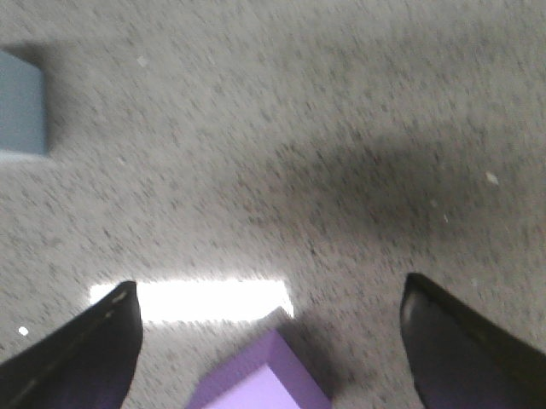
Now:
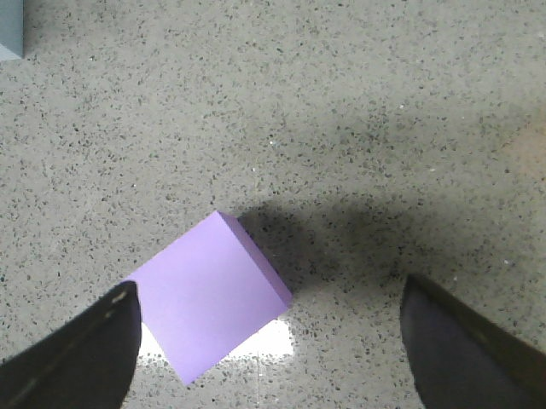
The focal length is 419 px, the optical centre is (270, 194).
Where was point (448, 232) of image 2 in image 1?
hidden
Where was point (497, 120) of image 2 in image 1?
[542, 237]
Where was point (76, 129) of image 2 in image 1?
[108, 236]
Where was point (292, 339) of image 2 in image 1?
out of view
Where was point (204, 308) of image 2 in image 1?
out of view
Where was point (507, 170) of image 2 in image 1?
out of view
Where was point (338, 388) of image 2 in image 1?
out of view
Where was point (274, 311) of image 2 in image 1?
out of view
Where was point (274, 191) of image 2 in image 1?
[314, 304]
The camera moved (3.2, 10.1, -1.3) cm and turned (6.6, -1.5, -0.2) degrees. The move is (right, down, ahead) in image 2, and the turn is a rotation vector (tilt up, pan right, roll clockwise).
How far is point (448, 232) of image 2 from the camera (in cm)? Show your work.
Same point in image 1: hidden, so can't triangulate
Depth ~ 25.4 cm
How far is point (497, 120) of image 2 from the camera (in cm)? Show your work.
Same point in image 1: (542, 237)
Lens distortion: small
Without the rotation = (542, 237) rotated by (-6.6, 1.5, 0.2) degrees = (563, 289)
Parallax in y = 289 - 120 = 169 px
Pixels from centre = 289 - 194 = 95 px
Depth = (focal length * move down - pixels from centre * move ahead) / parallax = (419 * 10.1 - 95 * (-1.3)) / 169 = (4231.9 - (-123.5)) / 169 = 4355.4 / 169 = 25.8 cm
